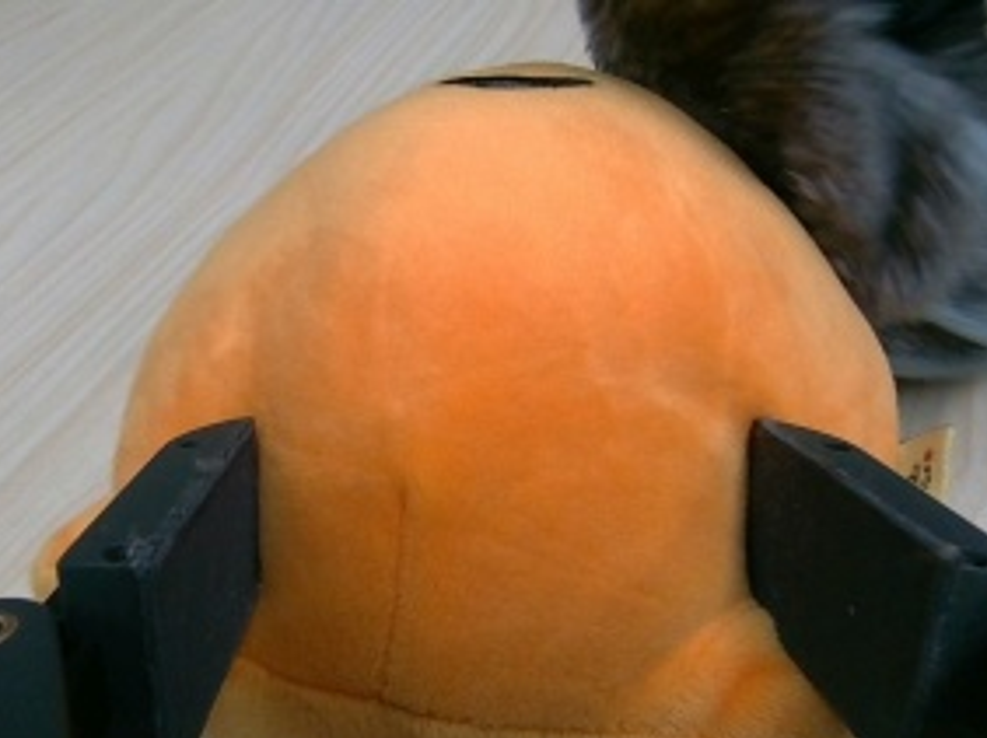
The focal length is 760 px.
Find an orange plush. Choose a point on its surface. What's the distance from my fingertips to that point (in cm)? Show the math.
Where the fingertips would meet: at (498, 470), depth ≈ 11.4 cm
Orange plush: at (509, 313), depth ≈ 8.6 cm
Ahead = object depth - fingertip depth = 8.6 - 11.4 = -2.8 cm
Right of the fingertips ≈ -0.1 cm
Down from the fingertips ≈ -2.0 cm
Distance = sqrt(ahead^2 + right^2 + down^2) = sqrt((-2.8)^2 + (-0.1)^2 + (-2.0)^2) = 3.4 cm
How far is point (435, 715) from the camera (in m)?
0.09
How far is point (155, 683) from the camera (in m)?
0.07
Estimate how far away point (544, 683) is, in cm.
8.6
